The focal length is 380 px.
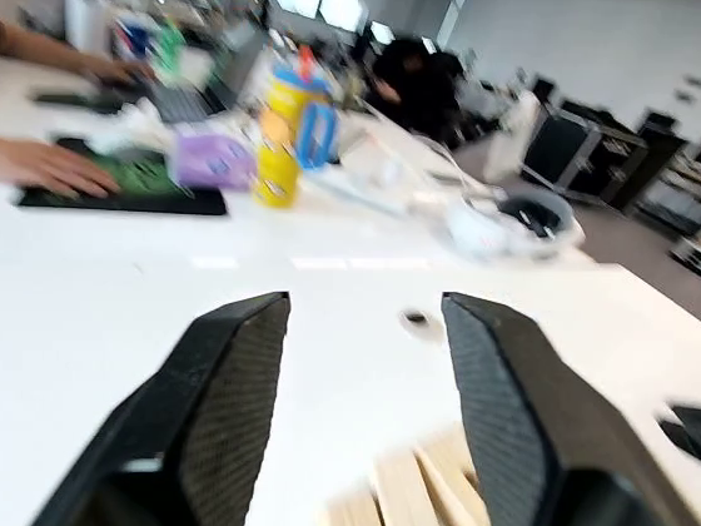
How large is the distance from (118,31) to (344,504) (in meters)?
1.16

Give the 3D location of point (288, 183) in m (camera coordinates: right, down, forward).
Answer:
(-0.097, -0.124, 0.602)

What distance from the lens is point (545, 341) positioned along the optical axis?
0.222ft

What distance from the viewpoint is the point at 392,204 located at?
0.73m

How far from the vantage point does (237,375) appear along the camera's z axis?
68 millimetres

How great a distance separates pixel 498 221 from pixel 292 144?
0.45 metres

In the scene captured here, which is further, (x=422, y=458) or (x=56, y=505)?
(x=422, y=458)

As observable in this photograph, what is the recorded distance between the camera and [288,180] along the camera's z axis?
1.964ft

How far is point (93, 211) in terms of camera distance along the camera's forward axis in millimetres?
471

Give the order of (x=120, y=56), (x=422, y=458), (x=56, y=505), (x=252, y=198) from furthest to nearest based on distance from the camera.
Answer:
(x=120, y=56)
(x=252, y=198)
(x=422, y=458)
(x=56, y=505)

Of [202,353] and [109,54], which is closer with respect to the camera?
[202,353]

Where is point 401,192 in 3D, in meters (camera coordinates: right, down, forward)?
(0.104, -0.144, 0.775)

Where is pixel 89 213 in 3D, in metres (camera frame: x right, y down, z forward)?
(-0.311, -0.058, 0.466)

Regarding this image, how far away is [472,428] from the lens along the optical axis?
0.08 metres

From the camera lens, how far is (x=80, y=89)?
0.81m

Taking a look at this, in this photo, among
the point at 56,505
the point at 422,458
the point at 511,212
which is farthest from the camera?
the point at 511,212

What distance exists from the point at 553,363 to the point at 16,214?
543mm

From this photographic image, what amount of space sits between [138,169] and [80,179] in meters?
0.10

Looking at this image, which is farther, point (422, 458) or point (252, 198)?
point (252, 198)

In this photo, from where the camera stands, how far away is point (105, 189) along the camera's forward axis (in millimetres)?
517

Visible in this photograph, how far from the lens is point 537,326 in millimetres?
71

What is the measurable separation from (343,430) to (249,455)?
261 millimetres

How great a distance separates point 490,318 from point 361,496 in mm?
229
